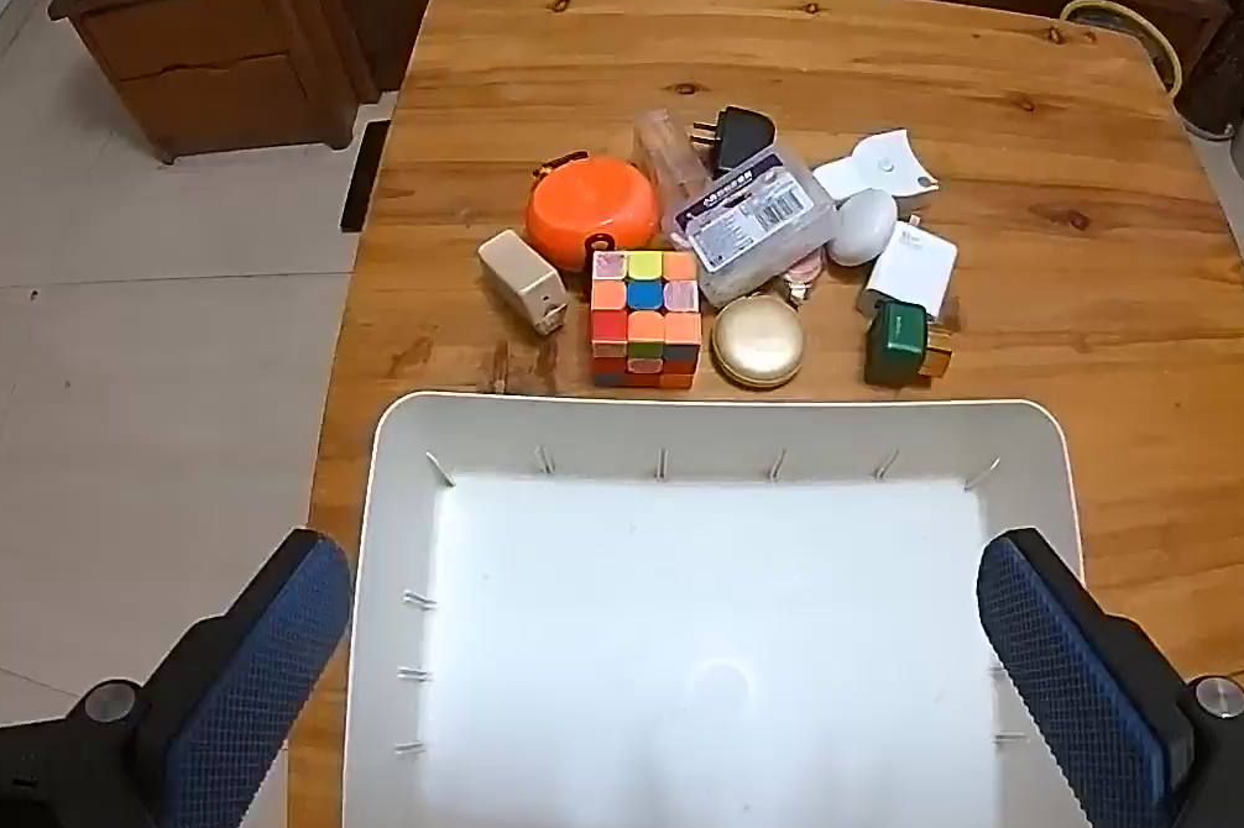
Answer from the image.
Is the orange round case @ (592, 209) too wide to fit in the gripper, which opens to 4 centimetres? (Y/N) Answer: Y
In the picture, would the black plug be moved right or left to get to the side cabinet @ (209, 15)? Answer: left
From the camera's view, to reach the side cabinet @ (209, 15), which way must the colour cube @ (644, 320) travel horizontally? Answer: left
